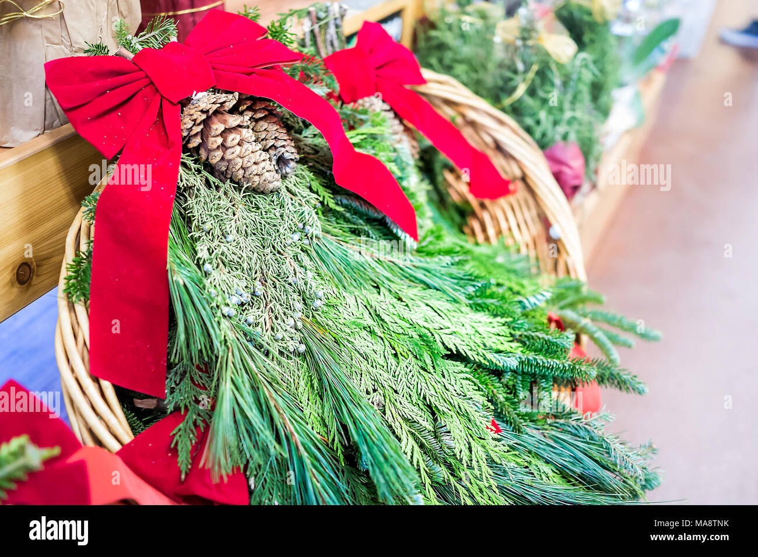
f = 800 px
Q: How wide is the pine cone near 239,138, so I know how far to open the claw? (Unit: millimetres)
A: 69 mm or so.
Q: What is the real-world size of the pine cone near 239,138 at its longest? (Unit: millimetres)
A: It's 101 mm long.
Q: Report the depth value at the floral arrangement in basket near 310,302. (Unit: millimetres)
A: Depth: 654 mm.
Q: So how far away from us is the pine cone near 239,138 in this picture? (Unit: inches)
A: Estimated at 25.1 in.
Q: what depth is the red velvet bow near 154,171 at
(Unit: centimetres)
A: 60.1 cm from the camera.
